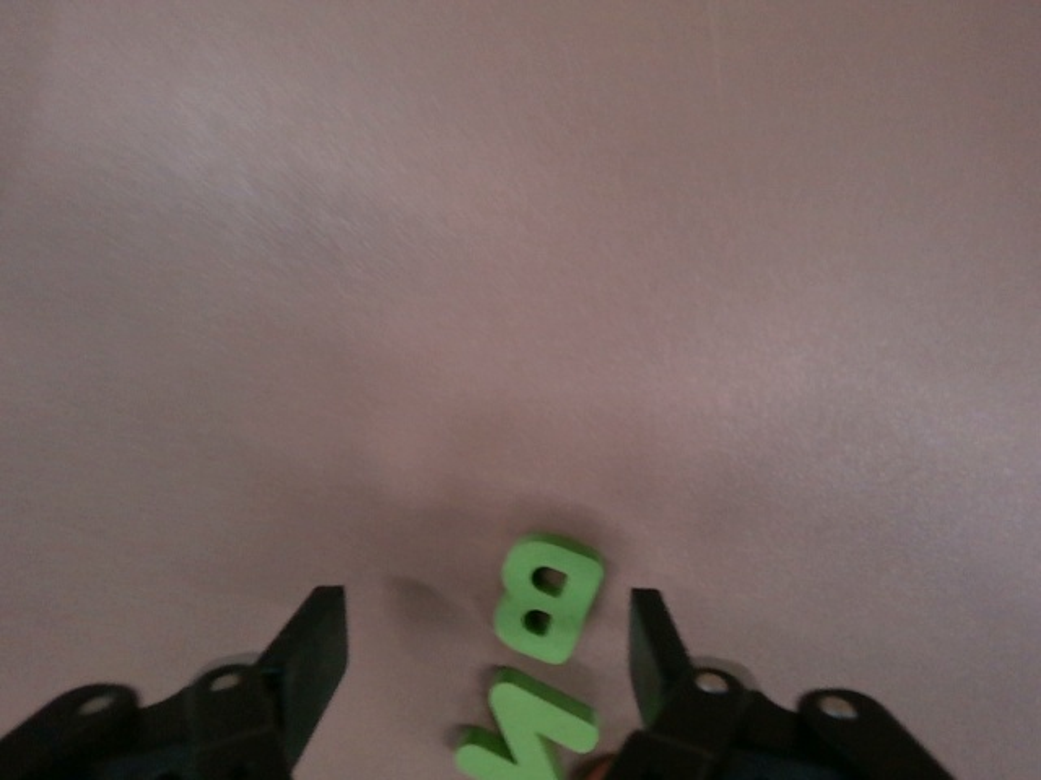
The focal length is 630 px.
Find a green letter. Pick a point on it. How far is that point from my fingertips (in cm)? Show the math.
Where the fingertips would meet: pixel (486, 635), depth ≈ 16.4 cm
Green letter: pixel (540, 616), depth ≈ 16.9 cm
Ahead = object depth - fingertip depth = 16.9 - 16.4 = 0.5 cm
Right of the fingertips ≈ 1.4 cm
Down from the fingertips ≈ -0.3 cm
Straight-line distance = √(ahead² + right² + down²) = √(0.5² + 1.4² + (-0.3)²) = 1.5 cm
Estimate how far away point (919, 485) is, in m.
0.16
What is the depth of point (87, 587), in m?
0.17
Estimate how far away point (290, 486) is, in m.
0.17
